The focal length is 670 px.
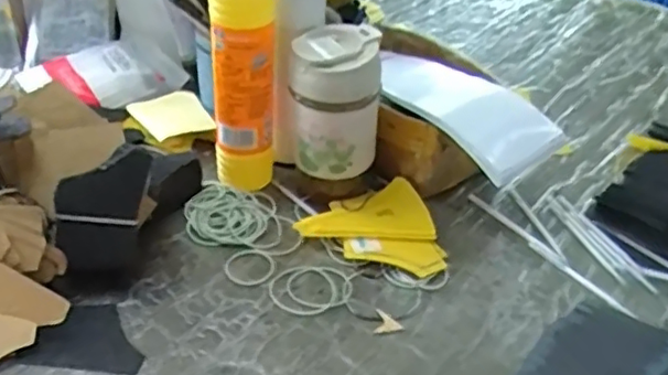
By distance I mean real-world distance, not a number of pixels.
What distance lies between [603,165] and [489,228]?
17.3 cm

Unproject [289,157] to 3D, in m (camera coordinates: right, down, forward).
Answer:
(-0.045, -0.030, 0.674)

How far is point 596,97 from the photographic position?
0.823 m

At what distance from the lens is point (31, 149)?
582 millimetres

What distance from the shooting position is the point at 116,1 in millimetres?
788

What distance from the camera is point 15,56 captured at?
829 millimetres

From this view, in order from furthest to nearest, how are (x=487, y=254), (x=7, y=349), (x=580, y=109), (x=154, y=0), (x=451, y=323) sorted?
(x=580, y=109) > (x=154, y=0) > (x=487, y=254) > (x=451, y=323) > (x=7, y=349)

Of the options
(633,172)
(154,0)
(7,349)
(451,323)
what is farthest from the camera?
(154,0)

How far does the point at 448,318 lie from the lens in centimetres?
54.6

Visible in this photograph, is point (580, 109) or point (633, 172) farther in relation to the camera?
point (580, 109)

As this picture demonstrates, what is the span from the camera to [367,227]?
61.1 centimetres

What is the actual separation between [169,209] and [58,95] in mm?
137

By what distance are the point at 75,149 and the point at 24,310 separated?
15.6 centimetres

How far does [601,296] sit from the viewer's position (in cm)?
56.2

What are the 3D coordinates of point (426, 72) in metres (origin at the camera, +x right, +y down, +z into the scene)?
(0.099, -0.124, 0.721)

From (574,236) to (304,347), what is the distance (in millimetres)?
281

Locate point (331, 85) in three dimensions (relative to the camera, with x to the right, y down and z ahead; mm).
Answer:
(-2, -85, 561)

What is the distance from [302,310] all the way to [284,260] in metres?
0.060

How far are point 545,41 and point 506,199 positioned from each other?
1.187 feet

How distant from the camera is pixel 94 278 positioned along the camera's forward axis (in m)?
0.542

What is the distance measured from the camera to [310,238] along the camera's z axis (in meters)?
0.595

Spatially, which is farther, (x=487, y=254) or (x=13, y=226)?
(x=487, y=254)

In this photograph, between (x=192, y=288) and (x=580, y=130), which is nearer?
(x=192, y=288)
